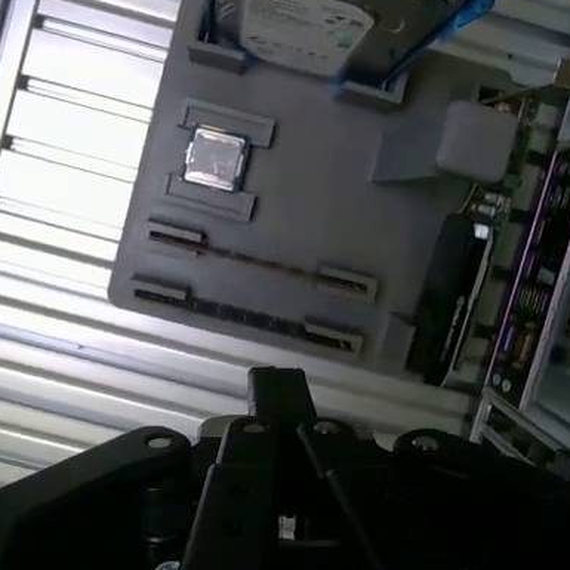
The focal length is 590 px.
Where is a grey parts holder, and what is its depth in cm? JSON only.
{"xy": [308, 258], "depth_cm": 36.9}
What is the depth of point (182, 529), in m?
0.11
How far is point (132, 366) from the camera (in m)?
0.38
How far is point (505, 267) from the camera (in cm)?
38.3
